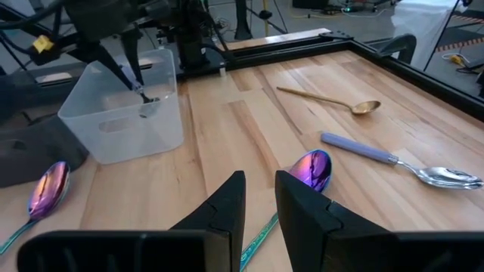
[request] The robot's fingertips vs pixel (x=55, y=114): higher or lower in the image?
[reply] Lower
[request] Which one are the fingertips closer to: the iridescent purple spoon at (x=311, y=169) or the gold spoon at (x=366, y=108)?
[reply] The iridescent purple spoon
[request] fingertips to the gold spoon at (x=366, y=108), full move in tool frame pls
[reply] Right: 18.4 cm, then down: 3.5 cm, then forward: 27.5 cm
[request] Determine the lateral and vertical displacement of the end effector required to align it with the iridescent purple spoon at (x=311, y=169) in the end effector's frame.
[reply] Right: 6.4 cm, then down: 6.7 cm
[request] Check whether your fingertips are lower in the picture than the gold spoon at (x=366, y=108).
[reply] Yes
